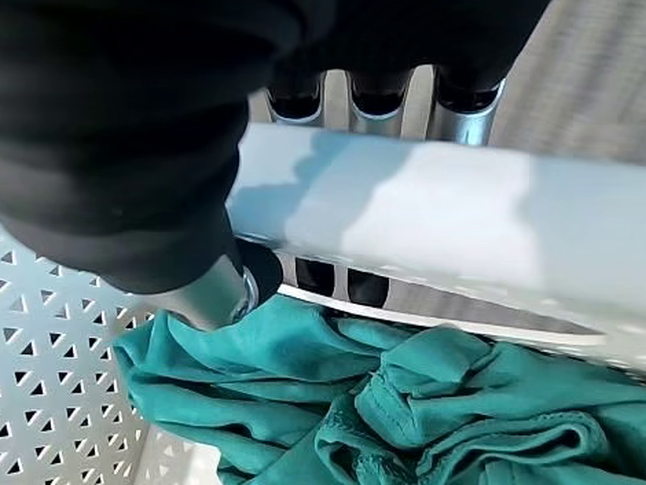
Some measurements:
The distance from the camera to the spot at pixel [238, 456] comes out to 15.7 cm.
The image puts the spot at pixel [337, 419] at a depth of 14.0 cm.
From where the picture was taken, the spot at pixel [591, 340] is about 10.1 cm away.
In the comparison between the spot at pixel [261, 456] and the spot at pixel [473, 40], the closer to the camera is the spot at pixel [473, 40].
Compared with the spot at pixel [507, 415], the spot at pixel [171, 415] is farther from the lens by 3.7 cm.
